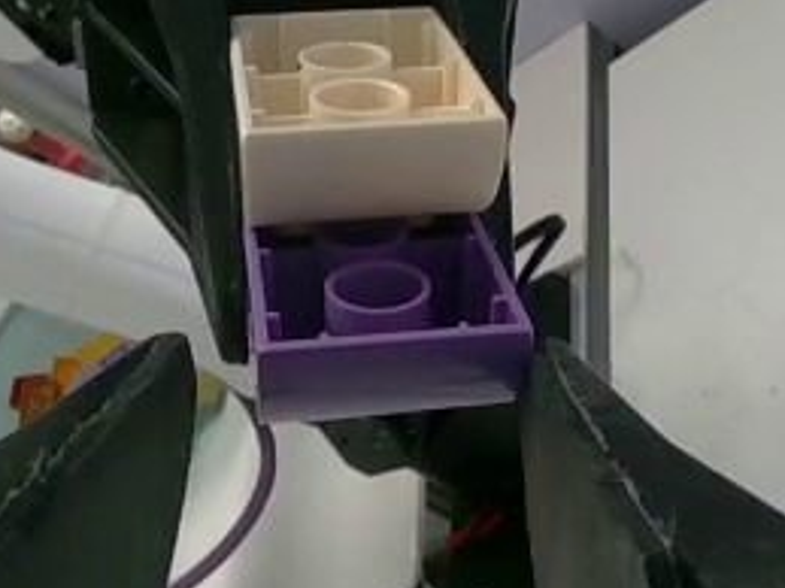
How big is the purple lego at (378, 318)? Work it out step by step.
Real size ≈ 3.2 cm
Edge pixels: (254, 326), (523, 310)
Apparent size = √((523 - 254)² + (326 - 310)²) = 269 px
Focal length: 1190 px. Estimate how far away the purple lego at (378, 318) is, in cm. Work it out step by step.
Depth = focal length · real size / apparent size = 1190 · 3.2 / 269 = 14.2 cm
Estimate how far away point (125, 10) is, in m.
0.207
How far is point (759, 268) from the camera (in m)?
0.541
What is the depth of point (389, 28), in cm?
17.3
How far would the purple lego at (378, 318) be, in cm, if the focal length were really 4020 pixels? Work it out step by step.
Depth = focal length · real size / apparent size = 4020 · 3.2 / 269 = 47.8 cm
